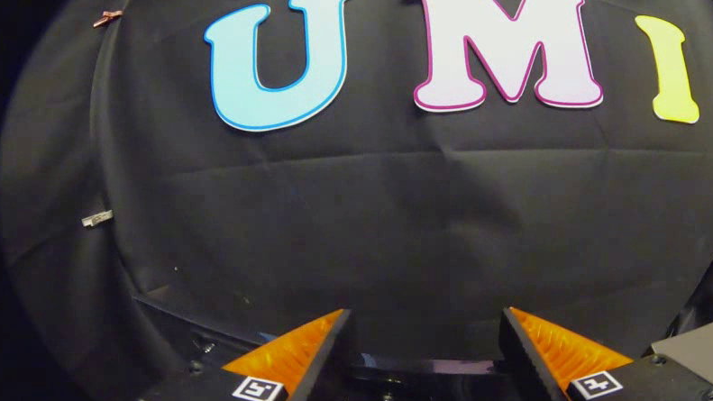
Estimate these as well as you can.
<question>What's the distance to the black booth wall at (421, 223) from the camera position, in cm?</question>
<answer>50.3 cm.</answer>
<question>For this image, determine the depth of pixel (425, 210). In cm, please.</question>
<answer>49.4 cm.</answer>
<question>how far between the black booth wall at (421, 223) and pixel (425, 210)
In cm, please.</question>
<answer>2.9 cm.</answer>
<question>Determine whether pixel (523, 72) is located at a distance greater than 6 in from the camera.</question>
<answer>Yes.</answer>
